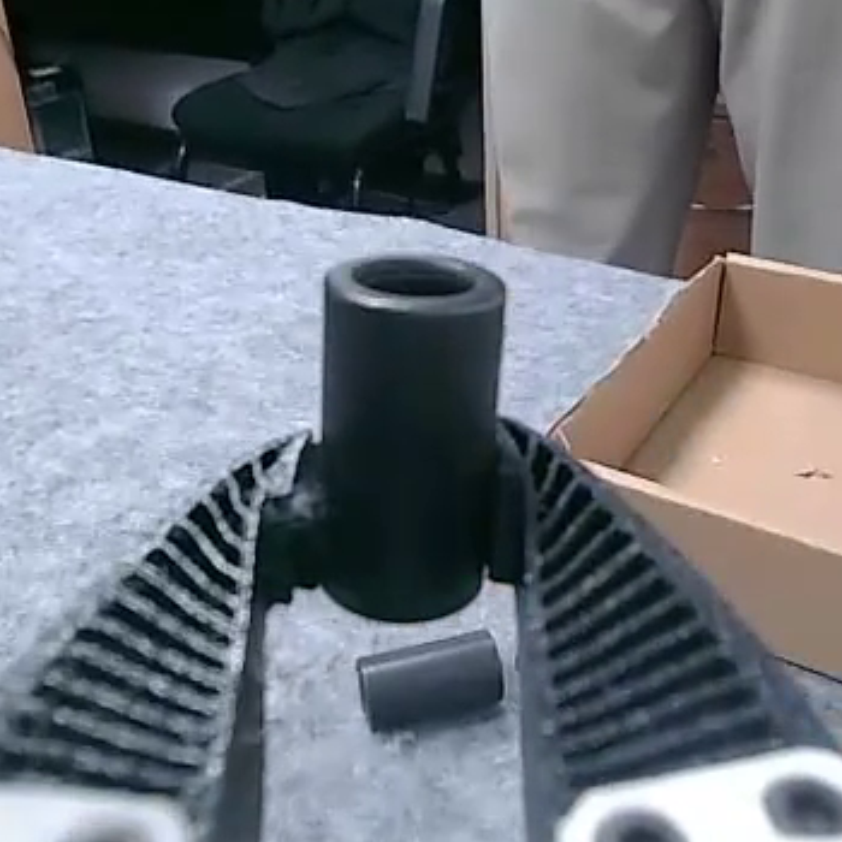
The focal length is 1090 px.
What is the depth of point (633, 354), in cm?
34.5
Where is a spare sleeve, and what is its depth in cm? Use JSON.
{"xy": [429, 677], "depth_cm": 25.9}
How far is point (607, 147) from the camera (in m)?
0.711
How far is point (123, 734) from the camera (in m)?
0.086
